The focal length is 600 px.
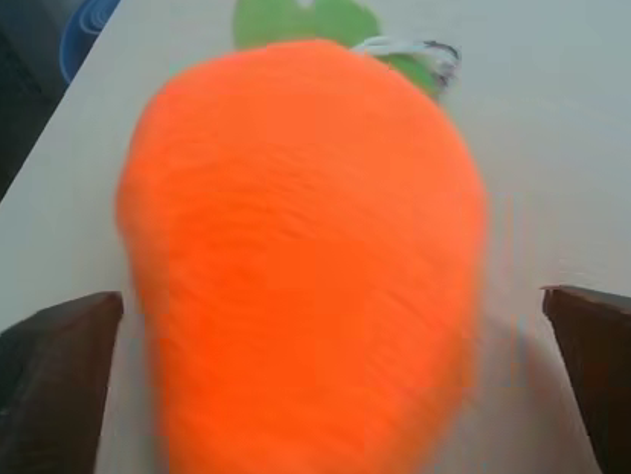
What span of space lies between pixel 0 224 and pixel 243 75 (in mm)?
102

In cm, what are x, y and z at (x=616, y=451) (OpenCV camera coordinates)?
(4.1, 3.0, 8.4)

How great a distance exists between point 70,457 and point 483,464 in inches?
2.41

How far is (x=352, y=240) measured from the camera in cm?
8.7

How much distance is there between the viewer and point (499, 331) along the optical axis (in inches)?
4.24

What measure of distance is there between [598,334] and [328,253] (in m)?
0.040

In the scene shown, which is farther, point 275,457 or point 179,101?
point 179,101

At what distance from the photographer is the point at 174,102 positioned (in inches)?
4.18

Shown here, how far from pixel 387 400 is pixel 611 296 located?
0.040m

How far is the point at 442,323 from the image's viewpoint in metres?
0.087

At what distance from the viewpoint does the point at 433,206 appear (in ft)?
0.312

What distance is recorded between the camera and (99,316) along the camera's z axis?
7.7 cm

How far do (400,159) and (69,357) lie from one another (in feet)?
0.191

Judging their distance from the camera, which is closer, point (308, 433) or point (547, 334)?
point (308, 433)

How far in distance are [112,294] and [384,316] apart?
3.8 centimetres

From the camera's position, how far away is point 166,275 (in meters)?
0.086

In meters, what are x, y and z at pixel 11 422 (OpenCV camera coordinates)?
(-0.033, 0.020, 0.061)

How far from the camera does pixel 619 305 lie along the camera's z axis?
0.286 feet

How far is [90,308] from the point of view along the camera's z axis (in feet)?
0.253

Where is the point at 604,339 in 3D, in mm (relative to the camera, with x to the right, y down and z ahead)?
(41, 15, 87)

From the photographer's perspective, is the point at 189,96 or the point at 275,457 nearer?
the point at 275,457
